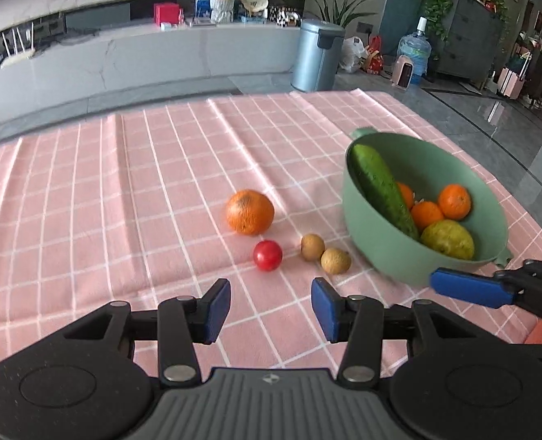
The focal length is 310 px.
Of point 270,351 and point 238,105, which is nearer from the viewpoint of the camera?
point 270,351

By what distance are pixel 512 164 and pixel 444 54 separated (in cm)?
129.1

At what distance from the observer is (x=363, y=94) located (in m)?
0.616

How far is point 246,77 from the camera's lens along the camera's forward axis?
1632mm

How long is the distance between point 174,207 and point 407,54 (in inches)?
94.36

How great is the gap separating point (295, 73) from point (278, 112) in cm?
125.9

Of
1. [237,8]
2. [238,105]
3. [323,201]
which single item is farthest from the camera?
[237,8]

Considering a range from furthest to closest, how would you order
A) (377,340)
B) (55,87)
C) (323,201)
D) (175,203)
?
(55,87) > (323,201) > (175,203) > (377,340)

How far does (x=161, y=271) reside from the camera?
0.262 metres

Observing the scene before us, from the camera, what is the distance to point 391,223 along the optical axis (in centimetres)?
27.9

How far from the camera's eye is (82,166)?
0.348 metres

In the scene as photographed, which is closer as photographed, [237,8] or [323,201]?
[323,201]

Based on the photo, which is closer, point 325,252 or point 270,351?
point 270,351

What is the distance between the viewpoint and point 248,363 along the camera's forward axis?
217 mm

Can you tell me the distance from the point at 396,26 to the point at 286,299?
2.731m

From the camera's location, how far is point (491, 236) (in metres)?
0.270

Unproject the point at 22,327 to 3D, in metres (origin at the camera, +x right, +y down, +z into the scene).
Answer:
(-0.222, 0.097, 0.191)

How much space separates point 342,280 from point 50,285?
0.283 metres

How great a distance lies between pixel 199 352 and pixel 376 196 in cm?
21.5

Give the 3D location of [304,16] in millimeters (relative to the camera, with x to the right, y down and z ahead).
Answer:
(237, -1409, 1756)

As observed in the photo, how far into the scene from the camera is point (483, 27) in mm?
2019

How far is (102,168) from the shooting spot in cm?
34.9

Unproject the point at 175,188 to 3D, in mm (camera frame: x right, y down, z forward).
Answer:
(-112, -37, 341)
